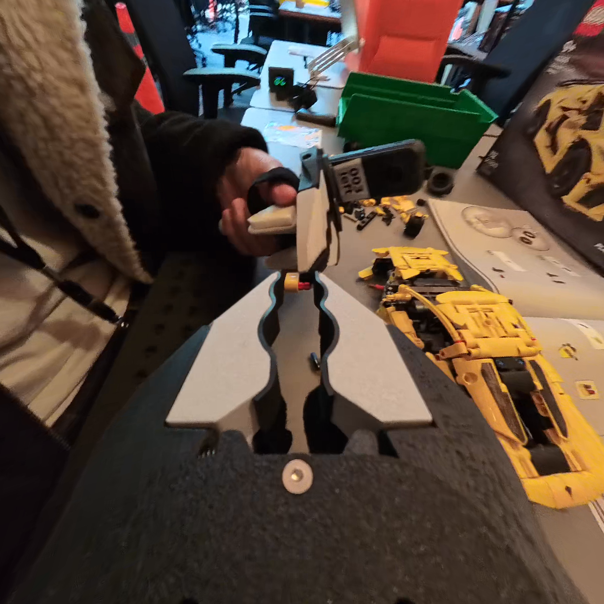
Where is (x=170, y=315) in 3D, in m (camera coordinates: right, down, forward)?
(-0.119, 0.012, 0.229)

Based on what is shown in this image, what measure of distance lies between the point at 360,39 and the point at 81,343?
114.5 centimetres

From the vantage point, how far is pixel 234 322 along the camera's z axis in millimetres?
96

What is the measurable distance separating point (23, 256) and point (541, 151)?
704 millimetres

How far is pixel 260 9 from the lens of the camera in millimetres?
2346

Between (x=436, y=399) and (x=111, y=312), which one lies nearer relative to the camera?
(x=436, y=399)

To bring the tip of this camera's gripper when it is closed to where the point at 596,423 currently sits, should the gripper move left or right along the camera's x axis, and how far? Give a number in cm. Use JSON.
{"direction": "right", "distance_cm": 25.9}

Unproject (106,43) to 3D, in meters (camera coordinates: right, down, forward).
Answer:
(-0.152, -0.201, 0.197)

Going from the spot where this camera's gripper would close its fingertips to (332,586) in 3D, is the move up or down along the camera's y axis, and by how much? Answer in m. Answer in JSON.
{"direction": "down", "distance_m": 0.057}

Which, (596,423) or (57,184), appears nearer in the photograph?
(57,184)

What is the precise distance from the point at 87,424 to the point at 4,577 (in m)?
0.071

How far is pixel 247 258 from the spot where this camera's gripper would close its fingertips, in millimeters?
160

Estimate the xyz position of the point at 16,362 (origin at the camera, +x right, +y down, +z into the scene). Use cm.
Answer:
(-21.6, 4.6, 19.2)

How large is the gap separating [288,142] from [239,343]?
591 mm

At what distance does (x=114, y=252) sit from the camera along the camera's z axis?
0.232 metres

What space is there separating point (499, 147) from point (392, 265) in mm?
442

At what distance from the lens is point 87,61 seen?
0.150 metres

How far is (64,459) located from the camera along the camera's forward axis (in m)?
0.166

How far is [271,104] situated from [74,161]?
2.312ft

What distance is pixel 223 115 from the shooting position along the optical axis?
1.209 m

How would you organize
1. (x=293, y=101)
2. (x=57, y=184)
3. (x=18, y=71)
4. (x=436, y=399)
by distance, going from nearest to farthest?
(x=436, y=399) → (x=18, y=71) → (x=57, y=184) → (x=293, y=101)

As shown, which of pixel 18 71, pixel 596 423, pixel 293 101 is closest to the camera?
pixel 18 71

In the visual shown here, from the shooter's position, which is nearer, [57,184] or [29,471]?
[29,471]

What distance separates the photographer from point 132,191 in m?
0.241

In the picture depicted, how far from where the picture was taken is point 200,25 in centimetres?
392.2

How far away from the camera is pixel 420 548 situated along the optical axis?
0.041 metres

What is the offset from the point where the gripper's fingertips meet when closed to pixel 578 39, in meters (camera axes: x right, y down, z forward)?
(0.427, -0.388, 0.237)
